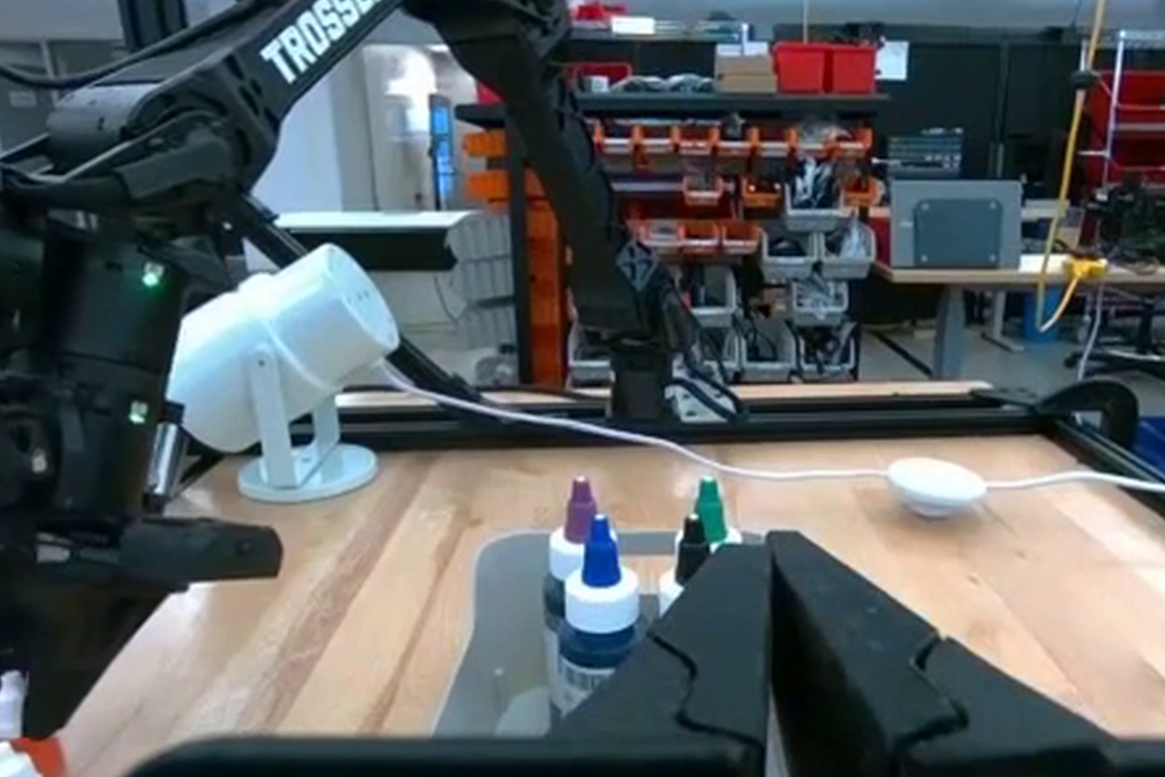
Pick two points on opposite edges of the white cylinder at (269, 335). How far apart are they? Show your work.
Real span ≈ 10.0 cm
Edge pixels: (240, 286), (311, 408)
Apparent span = √((311 - 240)² + (408 - 286)²) = 141 px
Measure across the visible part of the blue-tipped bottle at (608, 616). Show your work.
Real span ≈ 2.6 cm
Edge pixels: (566, 616), (637, 616)
Apparent span = 637 - 566 = 71 px
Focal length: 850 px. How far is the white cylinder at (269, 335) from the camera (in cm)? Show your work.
Depth = focal length · real span / apparent span = 850 · 10.0 / 141 = 60.3 cm
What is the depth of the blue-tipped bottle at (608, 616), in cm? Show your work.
Depth = focal length · real span / apparent span = 850 · 2.6 / 71 = 31.1 cm
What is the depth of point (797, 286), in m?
2.23
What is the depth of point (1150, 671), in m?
0.42
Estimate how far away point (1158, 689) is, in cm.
40.7
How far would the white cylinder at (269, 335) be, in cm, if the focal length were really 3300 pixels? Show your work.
Depth = focal length · real span / apparent span = 3300 · 10.0 / 141 = 234.0 cm
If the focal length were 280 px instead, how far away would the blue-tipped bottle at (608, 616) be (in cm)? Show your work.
Depth = focal length · real span / apparent span = 280 · 2.6 / 71 = 10.3 cm
